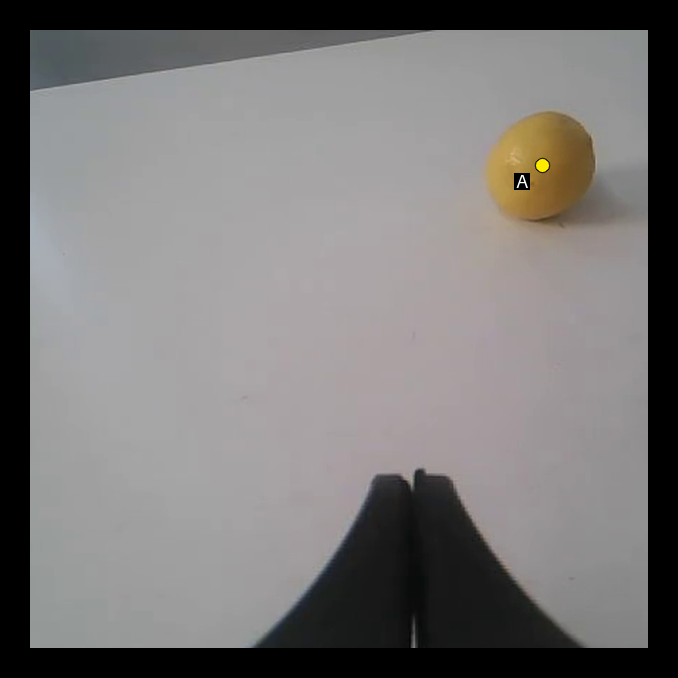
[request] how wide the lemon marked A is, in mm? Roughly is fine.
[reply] 61 mm
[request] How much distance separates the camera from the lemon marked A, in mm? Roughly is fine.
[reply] 373 mm
